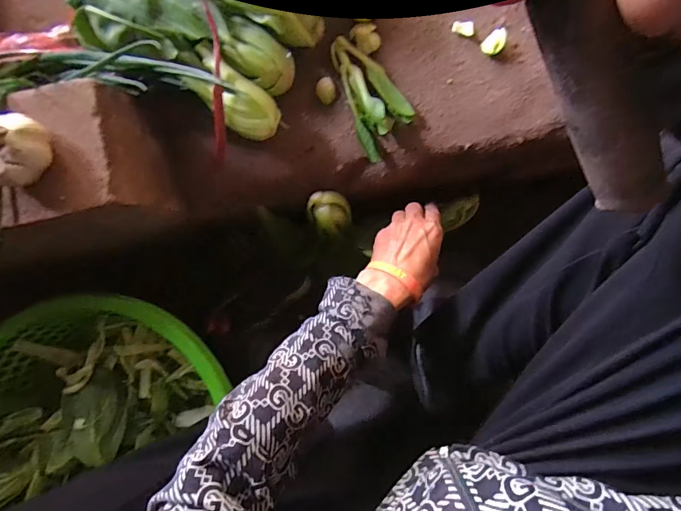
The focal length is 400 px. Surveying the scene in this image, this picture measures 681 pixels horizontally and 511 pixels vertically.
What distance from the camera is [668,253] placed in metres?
0.226

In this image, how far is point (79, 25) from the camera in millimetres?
372

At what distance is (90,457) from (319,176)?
457 mm

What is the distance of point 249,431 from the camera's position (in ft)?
0.971

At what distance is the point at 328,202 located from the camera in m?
0.456

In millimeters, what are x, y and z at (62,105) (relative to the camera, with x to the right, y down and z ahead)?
(-243, -132, 363)

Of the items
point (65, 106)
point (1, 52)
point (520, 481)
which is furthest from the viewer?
point (1, 52)

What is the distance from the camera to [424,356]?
47.3cm

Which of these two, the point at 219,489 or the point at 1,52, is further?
the point at 1,52

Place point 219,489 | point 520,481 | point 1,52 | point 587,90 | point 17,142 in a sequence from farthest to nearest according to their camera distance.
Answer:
point 1,52, point 17,142, point 219,489, point 520,481, point 587,90

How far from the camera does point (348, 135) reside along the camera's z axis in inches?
16.88

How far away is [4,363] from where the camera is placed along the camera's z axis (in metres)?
0.552

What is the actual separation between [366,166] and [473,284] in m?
0.173

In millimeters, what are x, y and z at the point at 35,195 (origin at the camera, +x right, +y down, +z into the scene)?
(-268, -53, 367)

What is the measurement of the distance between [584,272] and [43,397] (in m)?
0.739

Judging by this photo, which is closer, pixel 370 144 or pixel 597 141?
pixel 597 141

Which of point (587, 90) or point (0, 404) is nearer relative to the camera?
point (587, 90)

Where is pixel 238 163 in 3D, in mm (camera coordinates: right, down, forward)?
(-111, -102, 443)

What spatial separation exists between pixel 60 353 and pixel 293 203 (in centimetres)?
40.0

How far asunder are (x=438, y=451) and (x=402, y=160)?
0.287 metres

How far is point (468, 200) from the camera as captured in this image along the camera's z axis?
0.523 metres

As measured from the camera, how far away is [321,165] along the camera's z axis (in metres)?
0.439

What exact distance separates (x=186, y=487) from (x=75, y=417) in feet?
1.245
